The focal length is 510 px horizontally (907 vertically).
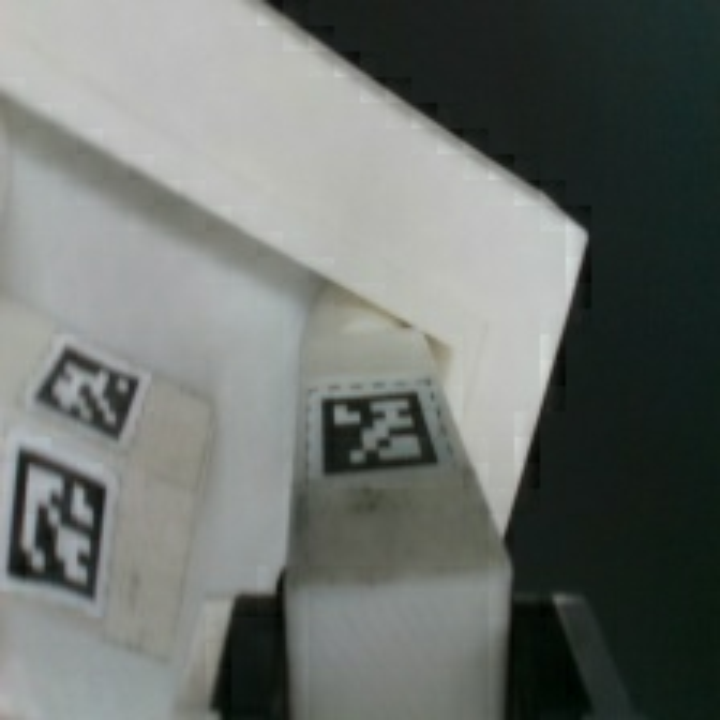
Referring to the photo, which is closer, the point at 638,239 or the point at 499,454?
the point at 499,454

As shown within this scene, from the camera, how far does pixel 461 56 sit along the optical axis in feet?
0.478

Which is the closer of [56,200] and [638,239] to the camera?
[56,200]

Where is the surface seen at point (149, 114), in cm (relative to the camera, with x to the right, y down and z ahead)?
(-4.8, -3.0, 11.4)

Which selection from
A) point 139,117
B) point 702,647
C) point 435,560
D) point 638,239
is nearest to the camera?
point 435,560

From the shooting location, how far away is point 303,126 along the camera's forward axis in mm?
118

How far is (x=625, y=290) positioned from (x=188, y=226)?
13.8 centimetres

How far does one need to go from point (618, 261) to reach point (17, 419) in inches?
6.84

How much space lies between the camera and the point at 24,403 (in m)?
0.125

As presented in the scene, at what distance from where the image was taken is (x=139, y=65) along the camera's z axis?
11.2 centimetres

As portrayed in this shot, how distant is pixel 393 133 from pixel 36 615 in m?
0.147

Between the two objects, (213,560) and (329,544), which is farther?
(213,560)

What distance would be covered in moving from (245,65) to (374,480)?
0.211 ft

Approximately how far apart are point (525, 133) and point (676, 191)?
0.172 feet

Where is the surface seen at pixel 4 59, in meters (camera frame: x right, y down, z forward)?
(-0.078, -0.036, 0.110)

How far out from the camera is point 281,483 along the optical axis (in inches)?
6.64

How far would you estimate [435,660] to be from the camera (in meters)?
0.071

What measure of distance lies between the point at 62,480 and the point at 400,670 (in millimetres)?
100

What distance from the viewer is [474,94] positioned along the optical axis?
0.487ft

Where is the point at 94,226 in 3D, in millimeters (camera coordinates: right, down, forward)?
(-77, -20, 145)

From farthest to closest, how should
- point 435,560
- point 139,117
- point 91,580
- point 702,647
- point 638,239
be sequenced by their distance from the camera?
point 702,647, point 638,239, point 91,580, point 139,117, point 435,560

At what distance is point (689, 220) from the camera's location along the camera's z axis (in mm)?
165

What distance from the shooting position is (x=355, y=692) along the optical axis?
70mm
